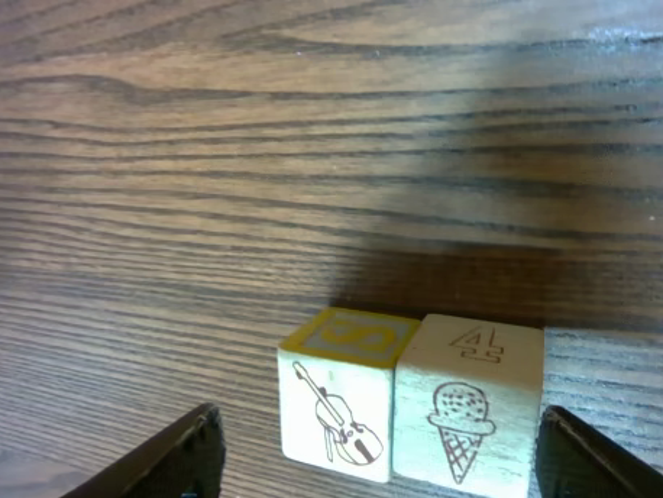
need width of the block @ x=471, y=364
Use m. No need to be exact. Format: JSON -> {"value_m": 0.03}
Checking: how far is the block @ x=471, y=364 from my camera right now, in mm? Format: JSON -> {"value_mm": 101}
